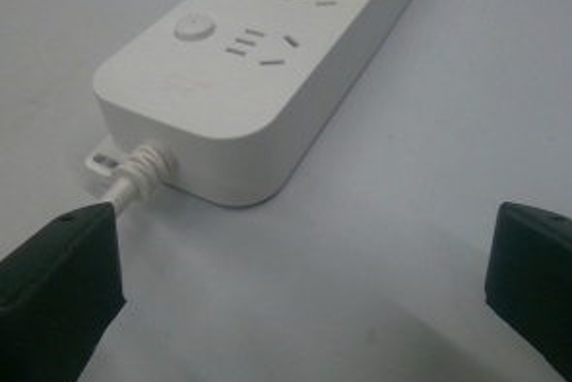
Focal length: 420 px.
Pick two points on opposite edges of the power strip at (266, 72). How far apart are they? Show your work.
True size ≈ 7.1 cm
Endpoints: (175, 9), (328, 115)
Size in the image = √((328 − 175)² + (115 − 9)²) = 186 px
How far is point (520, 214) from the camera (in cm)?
8.1
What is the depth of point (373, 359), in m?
0.109
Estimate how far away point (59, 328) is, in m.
0.066
